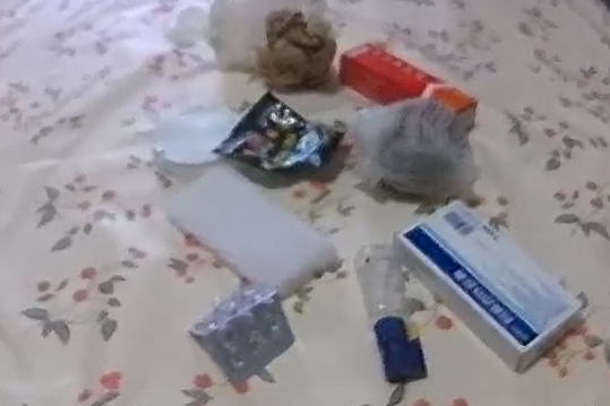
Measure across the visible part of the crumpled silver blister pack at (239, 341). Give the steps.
Real size ≈ 5.9 cm
Opposite edges: (214, 363), (282, 305)
Apparent size = √((282 − 214)² + (363 − 305)²) = 89 px
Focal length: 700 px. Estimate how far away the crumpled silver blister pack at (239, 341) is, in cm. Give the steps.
Distance = focal length × real size ÷ apparent size = 700 × 5.9 ÷ 89 = 46.4 cm
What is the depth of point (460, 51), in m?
0.72
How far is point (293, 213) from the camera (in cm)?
55.3
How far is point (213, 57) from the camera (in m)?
0.72
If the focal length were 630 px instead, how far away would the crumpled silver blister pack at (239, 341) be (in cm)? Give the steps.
Distance = focal length × real size ÷ apparent size = 630 × 5.9 ÷ 89 = 41.8 cm
